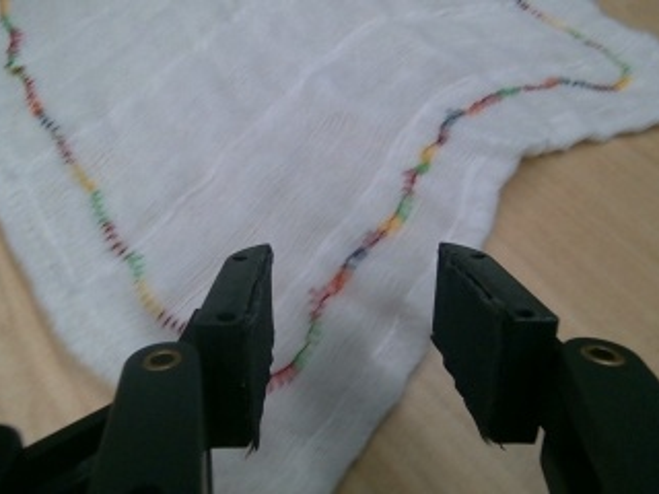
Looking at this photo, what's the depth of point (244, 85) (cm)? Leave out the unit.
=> 17.9
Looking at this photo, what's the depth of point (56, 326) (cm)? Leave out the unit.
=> 12.9
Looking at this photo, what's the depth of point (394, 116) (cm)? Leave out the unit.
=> 17.8
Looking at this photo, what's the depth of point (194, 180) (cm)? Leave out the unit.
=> 15.7
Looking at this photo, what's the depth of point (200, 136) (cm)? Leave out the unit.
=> 16.5
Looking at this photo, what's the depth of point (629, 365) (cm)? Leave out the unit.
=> 6.4
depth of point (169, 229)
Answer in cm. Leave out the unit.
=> 14.6
